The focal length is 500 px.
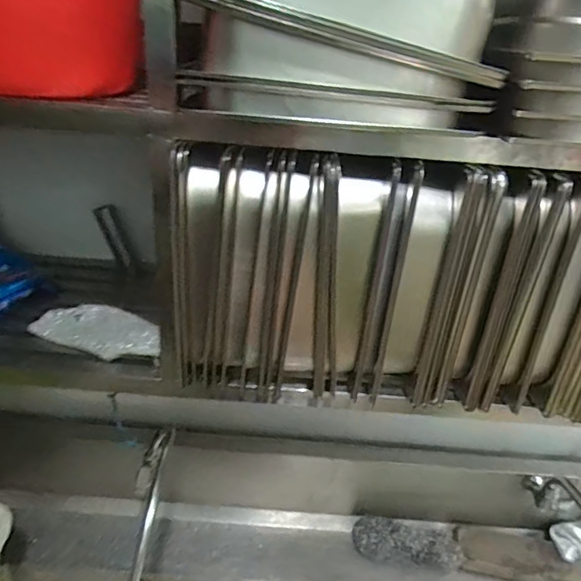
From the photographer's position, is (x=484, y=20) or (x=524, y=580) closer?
(x=484, y=20)

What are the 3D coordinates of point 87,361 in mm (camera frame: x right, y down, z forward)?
(-226, 79, 562)

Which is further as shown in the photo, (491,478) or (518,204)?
(491,478)

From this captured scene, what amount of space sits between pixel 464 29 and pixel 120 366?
1.560ft

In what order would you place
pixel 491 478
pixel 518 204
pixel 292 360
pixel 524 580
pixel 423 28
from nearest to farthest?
pixel 423 28 → pixel 518 204 → pixel 292 360 → pixel 524 580 → pixel 491 478

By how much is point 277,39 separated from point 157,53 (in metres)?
0.10

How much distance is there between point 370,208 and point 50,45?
32.9 cm

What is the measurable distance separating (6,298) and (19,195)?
0.862 feet

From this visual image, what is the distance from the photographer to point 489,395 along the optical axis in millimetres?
524

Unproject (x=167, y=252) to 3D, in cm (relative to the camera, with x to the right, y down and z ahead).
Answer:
(-11.6, -3.6, 47.6)

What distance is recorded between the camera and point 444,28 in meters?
0.40

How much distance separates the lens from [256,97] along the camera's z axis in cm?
42.6

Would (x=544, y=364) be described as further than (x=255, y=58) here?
Yes

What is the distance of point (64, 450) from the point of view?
2.773ft

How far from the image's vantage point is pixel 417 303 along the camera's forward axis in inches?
19.70

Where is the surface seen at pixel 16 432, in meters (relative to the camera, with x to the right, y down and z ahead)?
(-0.419, 0.218, 0.769)

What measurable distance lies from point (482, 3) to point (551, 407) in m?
0.39

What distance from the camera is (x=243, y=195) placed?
44.2 centimetres

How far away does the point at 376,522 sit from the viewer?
0.89 m

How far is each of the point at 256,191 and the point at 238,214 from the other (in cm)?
2.7

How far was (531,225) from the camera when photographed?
0.45 metres

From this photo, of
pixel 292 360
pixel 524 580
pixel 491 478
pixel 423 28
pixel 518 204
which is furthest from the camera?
pixel 491 478

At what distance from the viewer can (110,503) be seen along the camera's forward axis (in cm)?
92.1
